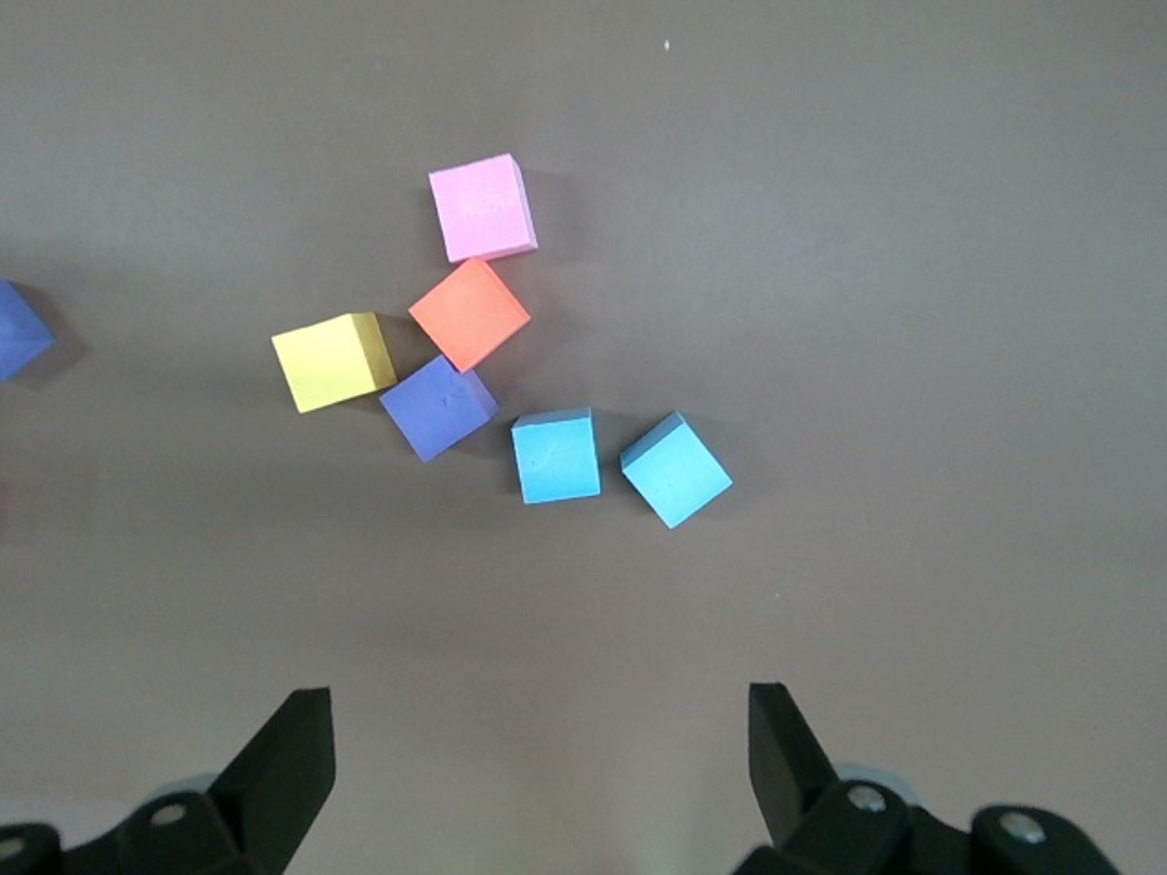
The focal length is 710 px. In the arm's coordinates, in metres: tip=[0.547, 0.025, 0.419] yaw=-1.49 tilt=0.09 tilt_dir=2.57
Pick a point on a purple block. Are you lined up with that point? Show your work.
Purple block: at (440, 405)
Spot straight below the gripper: (596, 417)
Error right in the image ≈ -0.115 m
Error up in the image ≈ 0.018 m
Image right, in the arm's axes = (cos(yaw), sin(yaw)) = (cos(-1.49), sin(-1.49)) = (0.081, -0.997)
Image up, in the arm's axes = (-sin(yaw), cos(yaw)) = (0.997, 0.081)
Move = error right * image right + error up * image up = -0.115 * (0.081, -0.997) + 0.018 * (0.997, 0.081) = (0.009, 0.116) m
Goal = tip + move = (0.547, 0.025) + (0.009, 0.116) = (0.556, 0.141) m
Distance to move = sqrt(0.009^2 + 0.116^2) = 0.116 m
Lined up (within 0.02 m)? 0.116 >= 0.02, so no
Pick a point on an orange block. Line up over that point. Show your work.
Orange block: at (467, 310)
Spot straight below the gripper: (596, 417)
Error right in the image ≈ -0.091 m
Error up in the image ≈ 0.088 m
Image right, in the arm's axes = (cos(yaw), sin(yaw)) = (cos(-1.49), sin(-1.49)) = (0.081, -0.997)
Image up, in the arm's axes = (-sin(yaw), cos(yaw)) = (0.997, 0.081)
Move = error right * image right + error up * image up = -0.091 * (0.081, -0.997) + 0.088 * (0.997, 0.081) = (0.080, 0.098) m
Goal = tip + move = (0.547, 0.025) + (0.080, 0.098) = (0.627, 0.123) m
Distance to move = sqrt(0.080^2 + 0.098^2) = 0.127 m
Lined up to begin with (within 0.02 m)? 0.127 >= 0.02, so no
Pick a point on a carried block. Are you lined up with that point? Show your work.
Carried block: at (334, 360)
Spot straight below the gripper: (596, 417)
Error right in the image ≈ -0.191 m
Error up in the image ≈ 0.054 m
Image right, in the arm's axes = (cos(yaw), sin(yaw)) = (cos(-1.49), sin(-1.49)) = (0.081, -0.997)
Image up, in the arm's axes = (-sin(yaw), cos(yaw)) = (0.997, 0.081)
Move = error right * image right + error up * image up = -0.191 * (0.081, -0.997) + 0.054 * (0.997, 0.081) = (0.038, 0.195) m
Goal = tip + move = (0.547, 0.025) + (0.038, 0.195) = (0.585, 0.220) m
Distance to move = sqrt(0.038^2 + 0.195^2) = 0.199 m
Lined up (within 0.02 m)? 0.199 >= 0.02, so no
